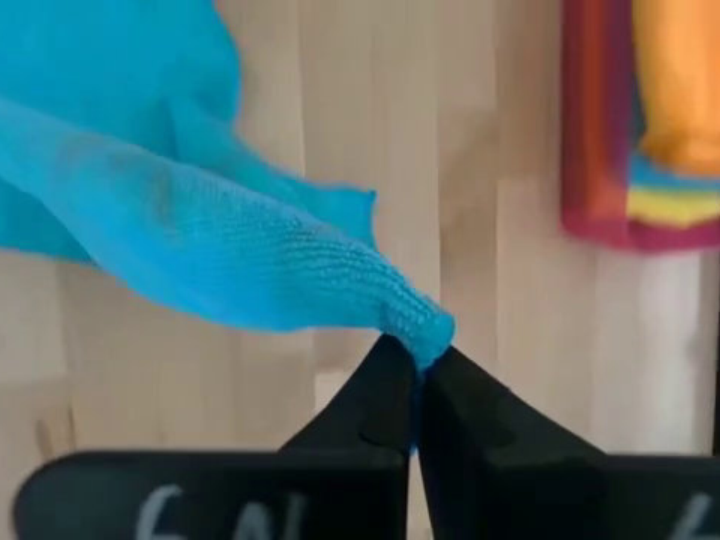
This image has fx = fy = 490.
what is distance of the spot at pixel (195, 158) to the camera
Give it in m. Leave out the unit.
0.280
Is the spot at pixel (713, 470) more in the foreground than the spot at pixel (399, 228)?
yes
From this vantage point, how far off is the spot at pixel (111, 93)? Give it in m. Leave out the unit.
0.266
As seen in the photo, which lies farther from the camera: the spot at pixel (464, 258) or the spot at pixel (108, 344)?
spot at pixel (464, 258)
The spot at pixel (651, 80) — depth? Give it in m. Leave out the unit.
0.288
